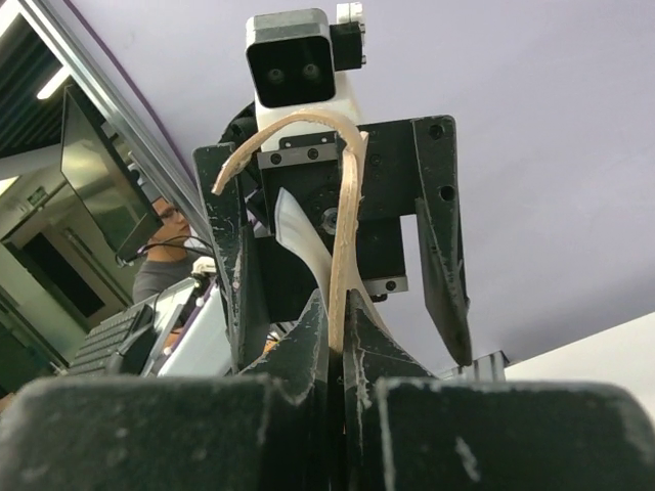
Query: How far away does the spot at pixel (9, 192) sit from the point where this was shot? Answer in feet.
Result: 14.5
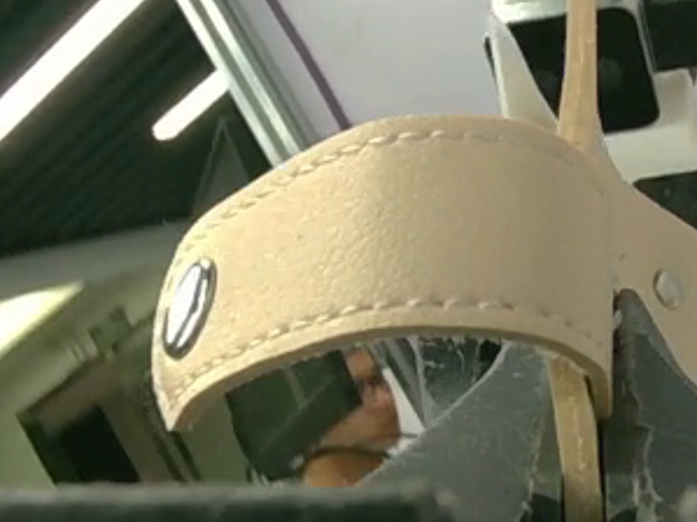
Query: How far away does the spot at pixel (26, 336) sit from the point where this was shot? Answer in feet.
Result: 17.8
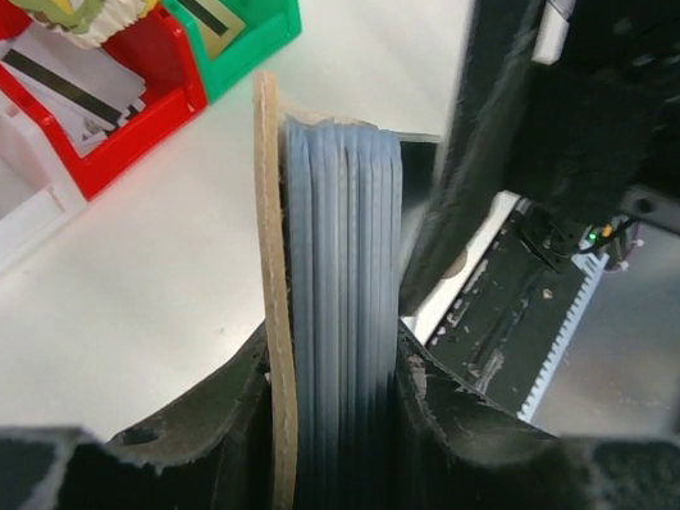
Query: How far away does the spot at pixel (525, 355) sit from the point where this was shot? Answer in feet.
Result: 1.8
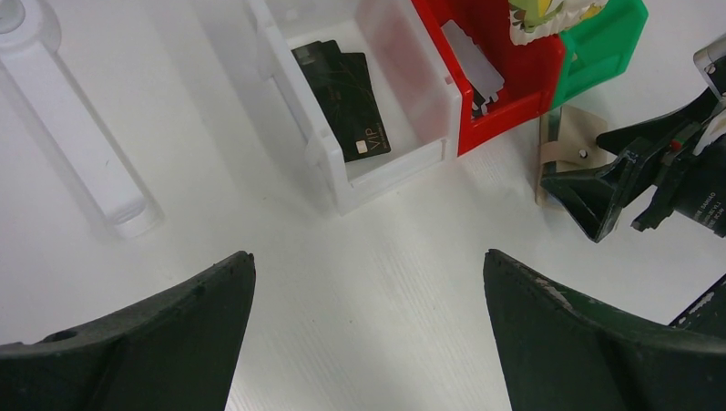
Query: How far away does the spot at pixel (48, 66) sit from the point where this was shot? Answer in feet.
Result: 1.0
